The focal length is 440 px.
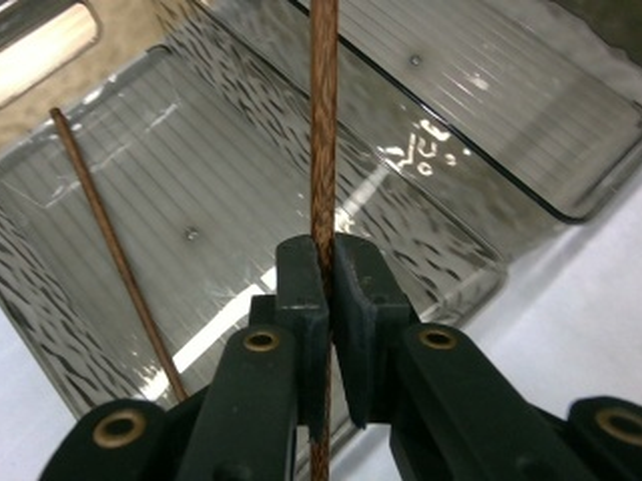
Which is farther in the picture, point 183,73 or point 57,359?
point 183,73

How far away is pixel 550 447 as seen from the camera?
0.051 meters

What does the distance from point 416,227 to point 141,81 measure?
205 millimetres

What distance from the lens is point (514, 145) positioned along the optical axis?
276 mm

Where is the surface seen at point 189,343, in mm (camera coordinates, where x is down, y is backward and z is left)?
(55, -227, 71)

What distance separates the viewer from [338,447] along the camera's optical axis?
215 millimetres

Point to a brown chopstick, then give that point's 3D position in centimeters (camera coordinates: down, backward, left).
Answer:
(324,141), at (-2.0, -8.9, 0.0)

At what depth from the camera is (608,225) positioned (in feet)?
0.855

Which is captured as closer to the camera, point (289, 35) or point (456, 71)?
point (289, 35)

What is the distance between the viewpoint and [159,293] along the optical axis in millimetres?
236

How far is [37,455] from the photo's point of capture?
0.678 feet

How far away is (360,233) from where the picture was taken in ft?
0.828

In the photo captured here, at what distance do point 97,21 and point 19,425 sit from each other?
23.6 cm

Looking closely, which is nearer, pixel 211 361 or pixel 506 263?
pixel 211 361

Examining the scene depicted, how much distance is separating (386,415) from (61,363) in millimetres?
144

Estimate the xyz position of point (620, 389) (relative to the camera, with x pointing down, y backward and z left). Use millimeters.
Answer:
(75, -230, -150)

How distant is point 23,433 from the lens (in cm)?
20.9

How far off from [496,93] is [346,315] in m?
0.256
